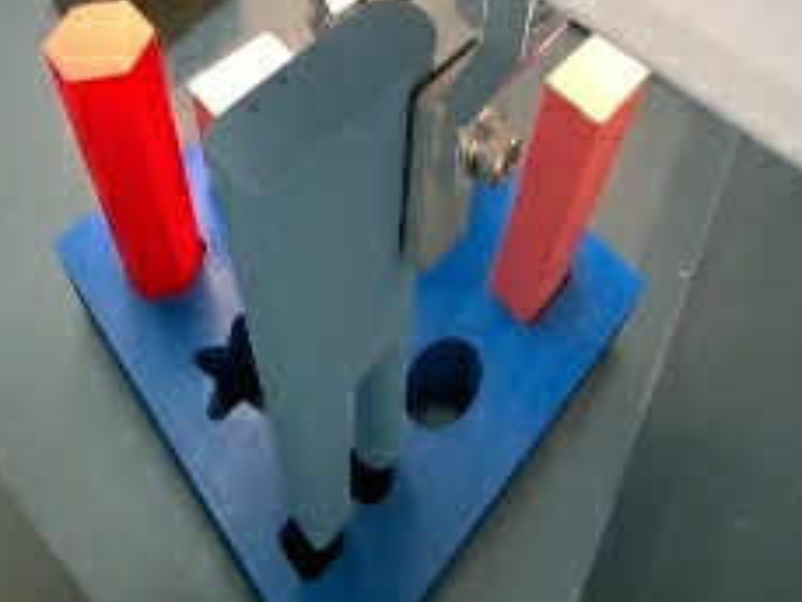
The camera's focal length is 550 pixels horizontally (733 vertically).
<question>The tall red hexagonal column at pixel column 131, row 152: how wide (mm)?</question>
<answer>~39 mm</answer>
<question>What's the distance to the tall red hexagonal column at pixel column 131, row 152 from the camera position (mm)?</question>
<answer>~223 mm</answer>
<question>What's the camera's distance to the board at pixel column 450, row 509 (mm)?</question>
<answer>~238 mm</answer>
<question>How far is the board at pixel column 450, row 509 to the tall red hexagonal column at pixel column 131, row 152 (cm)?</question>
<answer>~17.5 cm</answer>
